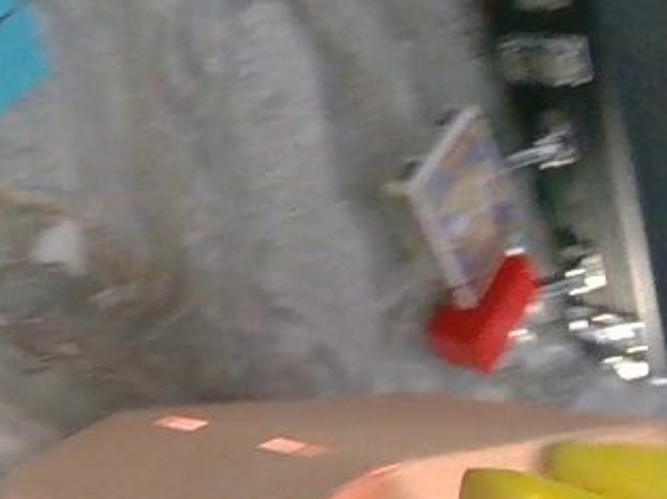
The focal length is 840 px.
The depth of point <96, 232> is 11.2 in.
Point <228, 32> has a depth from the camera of 12.3 in.
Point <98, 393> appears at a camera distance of 11.8 in.
